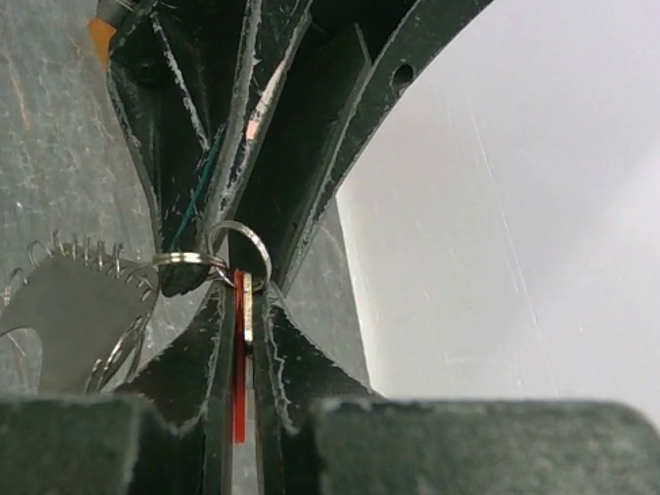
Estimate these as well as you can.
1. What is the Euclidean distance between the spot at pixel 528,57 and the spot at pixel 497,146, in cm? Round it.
About 13 centimetres apart.
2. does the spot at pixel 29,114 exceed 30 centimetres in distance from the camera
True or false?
True
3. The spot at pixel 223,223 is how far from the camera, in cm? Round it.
Close to 14 centimetres.
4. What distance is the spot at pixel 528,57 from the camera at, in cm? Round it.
About 86 centimetres.
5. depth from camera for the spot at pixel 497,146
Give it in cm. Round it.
Approximately 86 centimetres.
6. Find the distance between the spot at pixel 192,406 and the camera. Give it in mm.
That's 72 millimetres.
